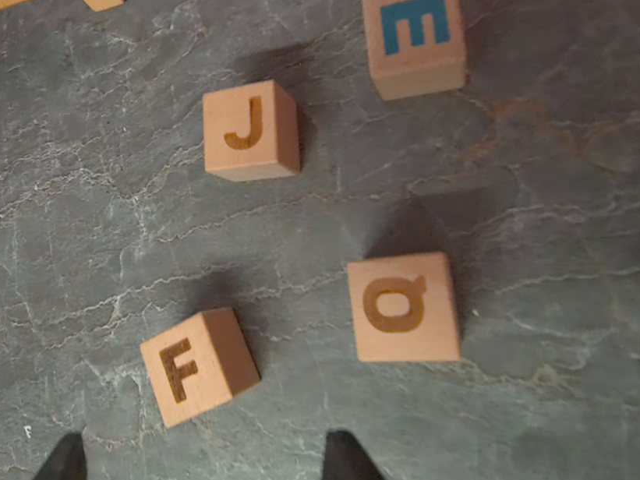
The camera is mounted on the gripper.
Say which is more distant from the camera: point (139,56) or point (226,128). point (139,56)
Point (607,444) or point (111,141), farther from camera? point (111,141)
depth of point (365,98)
[centimeters] Round it. 21
Point (311,107) — depth, in centimeters? Round it. 21
Report the depth value at point (336,459). [centimeters] Round it. 9
